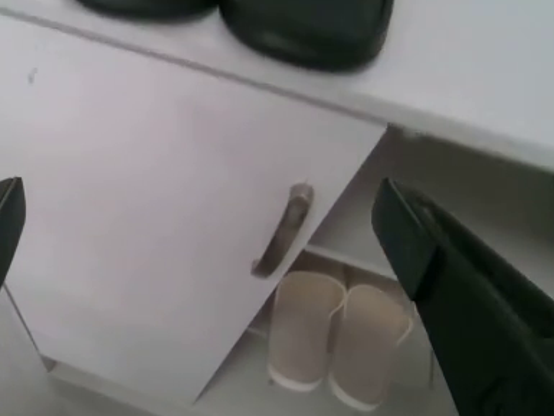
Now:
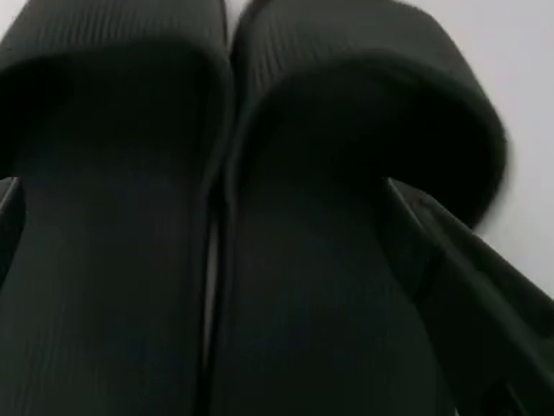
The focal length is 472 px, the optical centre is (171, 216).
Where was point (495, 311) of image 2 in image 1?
on the gripper
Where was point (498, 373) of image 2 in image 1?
on the gripper
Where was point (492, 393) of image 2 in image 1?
on the gripper
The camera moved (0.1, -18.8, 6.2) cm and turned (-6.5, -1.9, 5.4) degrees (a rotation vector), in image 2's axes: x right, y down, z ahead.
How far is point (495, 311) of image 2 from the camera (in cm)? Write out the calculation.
In image 1: it moves with the camera, so can't triangulate
Estimated depth ≈ 8.3 cm
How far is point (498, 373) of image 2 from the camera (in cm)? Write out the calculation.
In image 1: it moves with the camera, so can't triangulate
Estimated depth ≈ 8.2 cm
